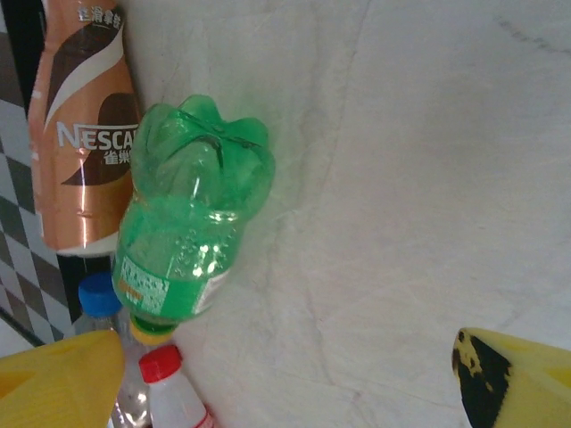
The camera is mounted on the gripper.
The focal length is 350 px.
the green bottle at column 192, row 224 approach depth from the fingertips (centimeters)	7
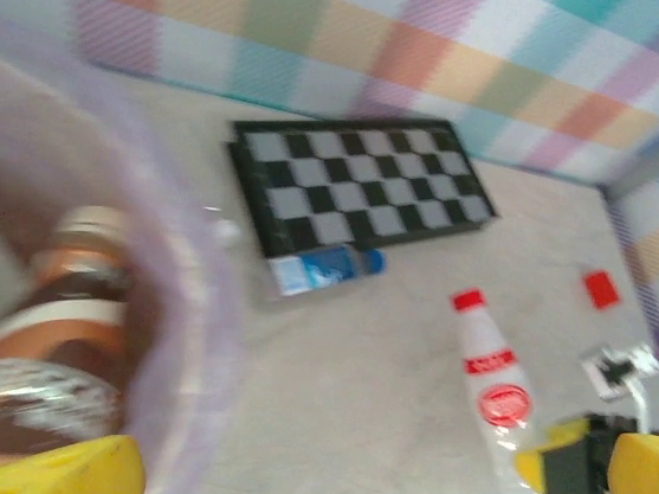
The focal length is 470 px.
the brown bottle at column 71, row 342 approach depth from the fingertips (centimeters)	8
